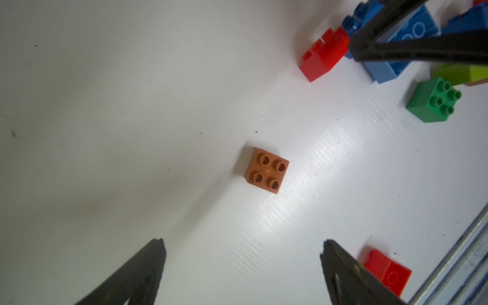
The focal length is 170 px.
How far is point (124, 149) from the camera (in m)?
0.15
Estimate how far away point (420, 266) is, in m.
0.21
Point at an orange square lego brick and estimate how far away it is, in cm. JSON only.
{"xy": [267, 171], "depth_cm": 15.5}
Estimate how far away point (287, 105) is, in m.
0.17
